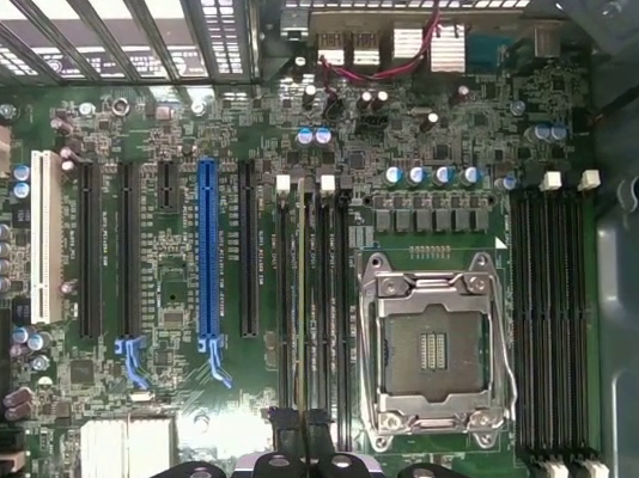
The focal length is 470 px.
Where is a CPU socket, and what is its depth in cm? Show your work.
Pixel: (434, 362)
Edge pixels: (433, 272), (438, 433)
Apparent size = sqrt((438 - 433)^2 + (433 - 272)^2) = 161 px
Physical size: about 8.4 cm
Depth = focal length * physical size / apparent size = 470 * 8.4 / 161 = 24.5 cm
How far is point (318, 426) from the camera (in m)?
0.14
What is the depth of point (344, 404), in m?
0.24
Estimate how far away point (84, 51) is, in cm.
21.4
